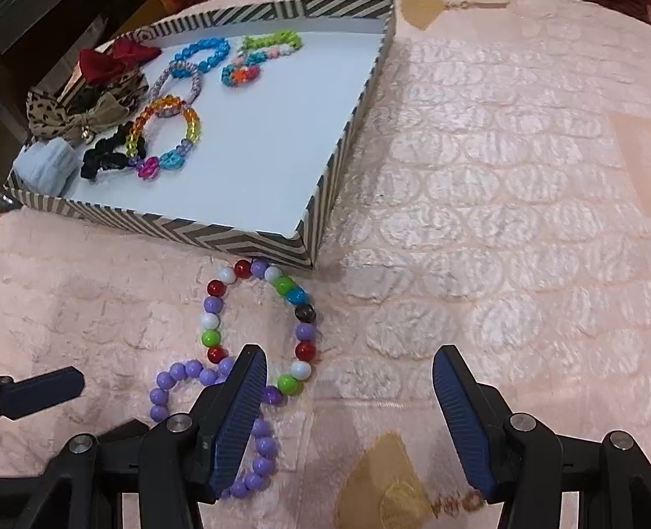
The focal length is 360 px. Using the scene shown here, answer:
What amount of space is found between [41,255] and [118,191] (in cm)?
9.4

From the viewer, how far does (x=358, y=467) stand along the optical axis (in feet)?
0.448

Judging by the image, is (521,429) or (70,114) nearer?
(521,429)

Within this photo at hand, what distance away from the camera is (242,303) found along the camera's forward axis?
6.99 inches

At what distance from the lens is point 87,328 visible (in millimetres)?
189

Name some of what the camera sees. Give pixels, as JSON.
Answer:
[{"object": "multicoloured bead bracelet", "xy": [261, 327]}, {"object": "purple bead bracelet", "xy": [264, 445]}]

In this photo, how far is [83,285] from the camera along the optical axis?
203 millimetres

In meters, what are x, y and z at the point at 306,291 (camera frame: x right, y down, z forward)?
(-0.009, 0.013, 0.173)

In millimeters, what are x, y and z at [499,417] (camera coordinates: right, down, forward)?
(43, 38, 75)

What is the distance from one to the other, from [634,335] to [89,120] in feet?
1.435

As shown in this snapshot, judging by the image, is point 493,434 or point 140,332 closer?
point 493,434

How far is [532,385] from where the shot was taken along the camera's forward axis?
0.136m

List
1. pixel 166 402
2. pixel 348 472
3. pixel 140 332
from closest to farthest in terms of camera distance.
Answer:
pixel 348 472
pixel 166 402
pixel 140 332

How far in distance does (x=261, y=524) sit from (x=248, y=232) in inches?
5.30

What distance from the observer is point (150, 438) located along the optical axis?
0.069 metres

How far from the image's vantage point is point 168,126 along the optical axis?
0.247 metres

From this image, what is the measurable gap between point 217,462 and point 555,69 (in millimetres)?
325

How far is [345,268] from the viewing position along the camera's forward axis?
17.5 cm
